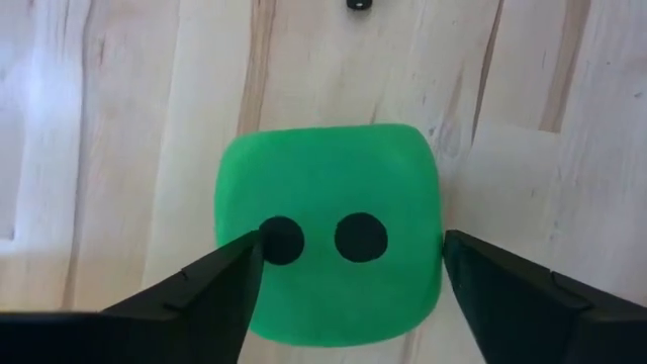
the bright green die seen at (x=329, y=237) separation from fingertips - 0.9 centimeters.
